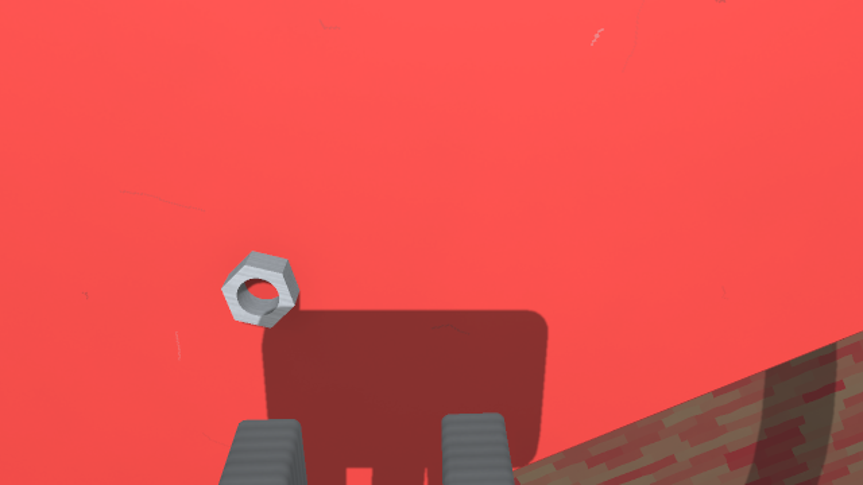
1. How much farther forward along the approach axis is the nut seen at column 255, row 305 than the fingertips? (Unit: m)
Approximately 0.070 meters
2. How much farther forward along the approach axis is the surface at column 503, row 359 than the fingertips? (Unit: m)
Approximately 0.073 meters
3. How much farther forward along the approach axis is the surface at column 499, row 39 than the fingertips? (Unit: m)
Approximately 0.073 meters
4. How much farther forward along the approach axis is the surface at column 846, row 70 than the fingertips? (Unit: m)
Approximately 0.071 meters
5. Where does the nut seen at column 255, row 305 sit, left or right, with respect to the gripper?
Left
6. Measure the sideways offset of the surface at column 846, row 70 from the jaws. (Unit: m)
0.106 meters right
